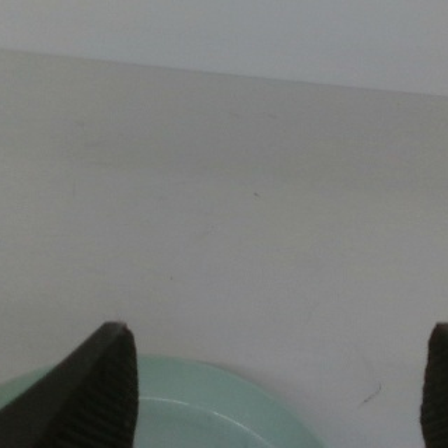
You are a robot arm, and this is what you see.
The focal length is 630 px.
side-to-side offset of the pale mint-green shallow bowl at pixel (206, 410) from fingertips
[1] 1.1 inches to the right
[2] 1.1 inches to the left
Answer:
2
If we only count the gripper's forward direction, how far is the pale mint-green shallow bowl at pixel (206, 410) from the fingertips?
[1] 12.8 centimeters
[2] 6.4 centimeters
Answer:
1
